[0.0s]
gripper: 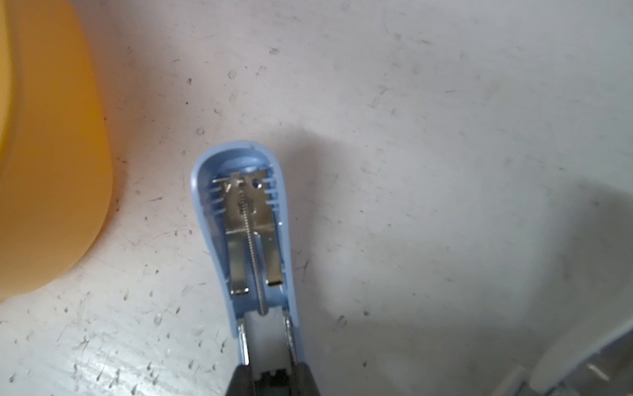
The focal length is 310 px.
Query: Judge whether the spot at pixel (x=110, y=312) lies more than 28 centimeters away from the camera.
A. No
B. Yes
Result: A.
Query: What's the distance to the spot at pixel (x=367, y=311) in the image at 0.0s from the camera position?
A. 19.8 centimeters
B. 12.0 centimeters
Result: B.
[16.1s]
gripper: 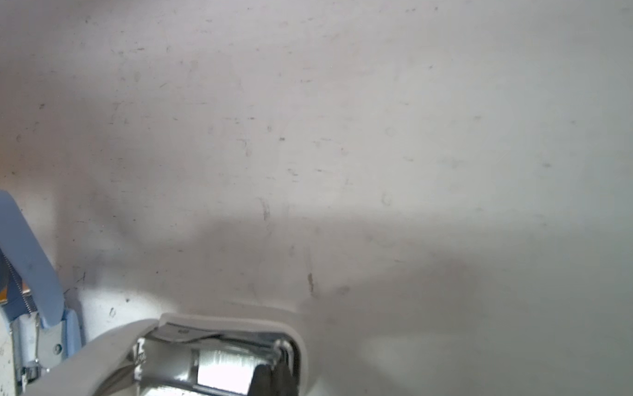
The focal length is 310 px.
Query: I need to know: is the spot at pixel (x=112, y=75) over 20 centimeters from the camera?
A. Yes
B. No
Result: B.
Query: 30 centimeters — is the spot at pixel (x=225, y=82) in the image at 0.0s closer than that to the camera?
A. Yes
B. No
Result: A.
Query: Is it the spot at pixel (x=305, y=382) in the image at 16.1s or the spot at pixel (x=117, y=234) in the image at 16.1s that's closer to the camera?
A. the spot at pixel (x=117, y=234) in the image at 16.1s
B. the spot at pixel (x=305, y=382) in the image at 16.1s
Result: B.
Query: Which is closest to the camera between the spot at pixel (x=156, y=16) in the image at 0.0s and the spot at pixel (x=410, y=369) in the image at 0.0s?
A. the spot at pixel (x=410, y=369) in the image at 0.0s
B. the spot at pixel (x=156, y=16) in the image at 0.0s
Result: A.
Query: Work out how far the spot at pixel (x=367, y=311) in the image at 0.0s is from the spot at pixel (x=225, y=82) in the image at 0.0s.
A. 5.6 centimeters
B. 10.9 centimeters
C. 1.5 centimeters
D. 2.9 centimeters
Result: B.
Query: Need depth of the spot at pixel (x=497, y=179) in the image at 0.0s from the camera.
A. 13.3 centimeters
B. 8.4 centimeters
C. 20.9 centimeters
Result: A.
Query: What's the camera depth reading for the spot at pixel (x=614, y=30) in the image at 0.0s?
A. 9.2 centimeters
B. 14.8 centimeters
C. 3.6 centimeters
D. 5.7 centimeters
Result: B.
